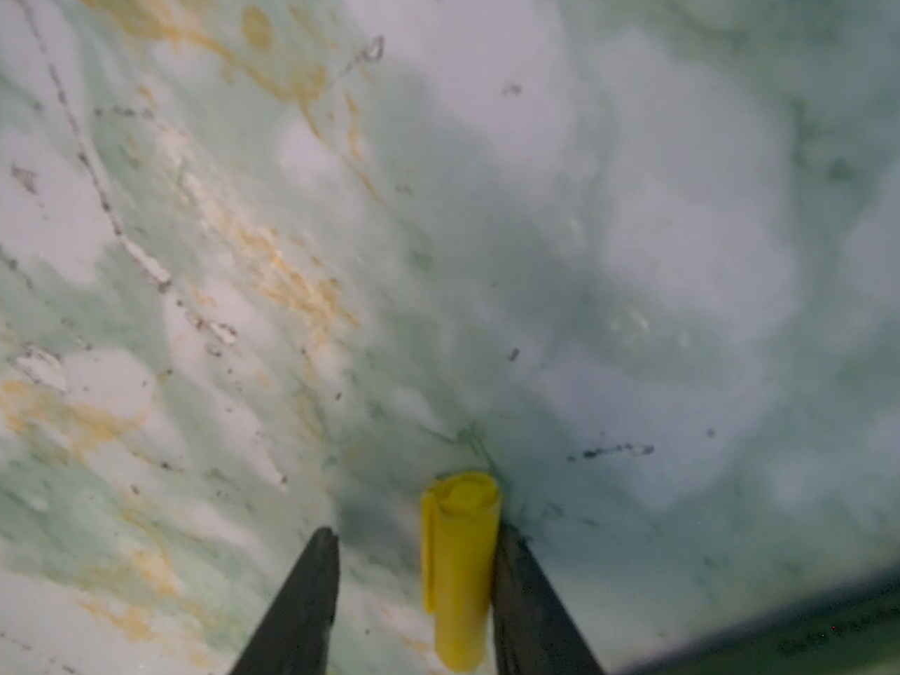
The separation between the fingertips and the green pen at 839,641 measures 0.080 metres.
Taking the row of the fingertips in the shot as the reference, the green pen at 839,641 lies below it.
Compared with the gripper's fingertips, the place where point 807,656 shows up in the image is lower.
